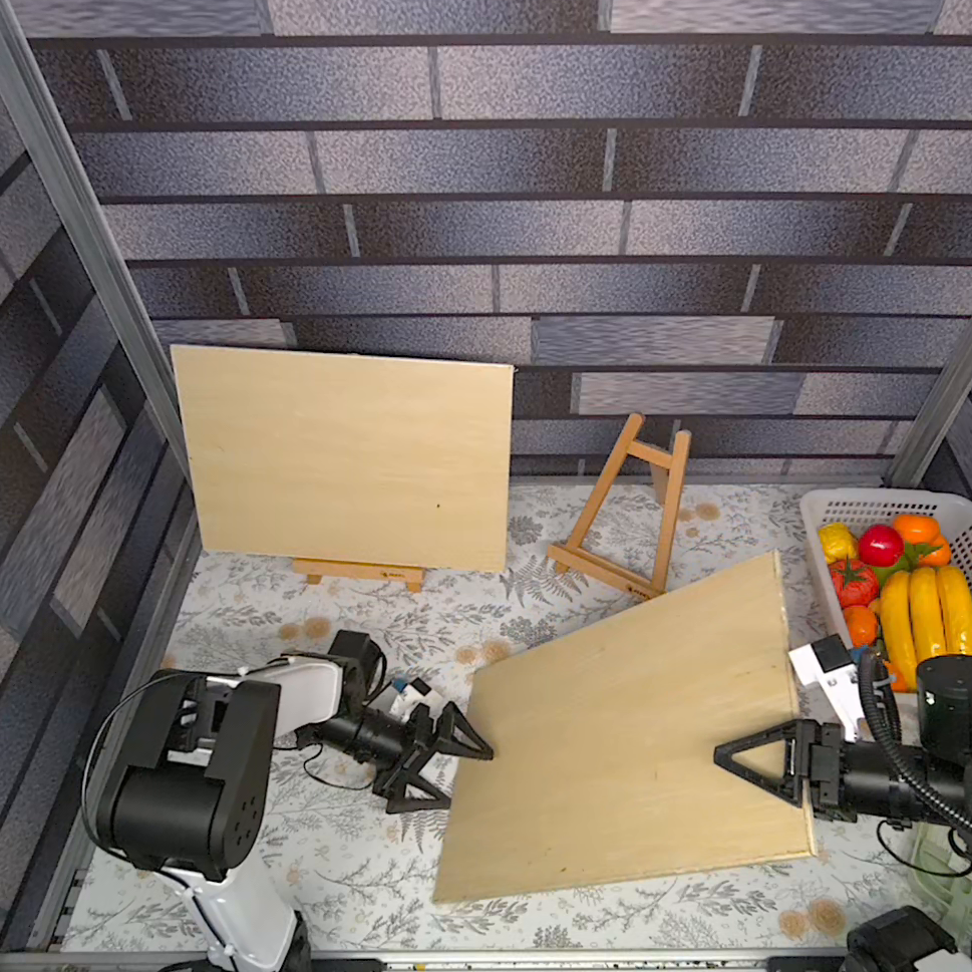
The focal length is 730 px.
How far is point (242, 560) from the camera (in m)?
1.132
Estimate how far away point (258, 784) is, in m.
0.518
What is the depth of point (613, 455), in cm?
100.2
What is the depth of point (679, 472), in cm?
96.9
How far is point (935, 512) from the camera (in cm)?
108.3
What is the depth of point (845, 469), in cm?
127.1
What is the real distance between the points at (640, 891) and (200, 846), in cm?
53.0
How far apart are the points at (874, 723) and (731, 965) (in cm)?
44.7
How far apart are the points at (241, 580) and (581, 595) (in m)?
0.518
